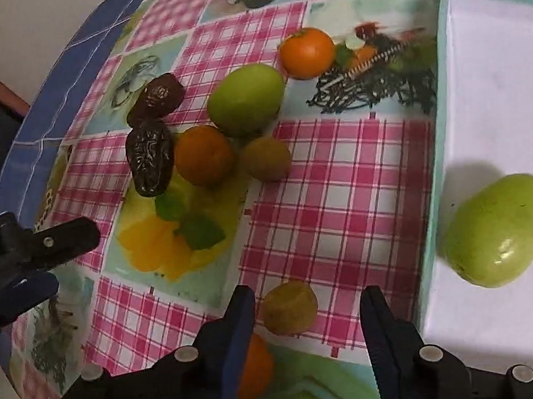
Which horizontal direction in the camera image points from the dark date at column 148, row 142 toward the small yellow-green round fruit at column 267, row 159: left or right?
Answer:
right
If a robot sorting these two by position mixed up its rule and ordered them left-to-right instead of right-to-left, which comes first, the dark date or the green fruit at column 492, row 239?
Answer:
the dark date
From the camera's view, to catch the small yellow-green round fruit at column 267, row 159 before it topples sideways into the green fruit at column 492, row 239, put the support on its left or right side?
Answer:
right
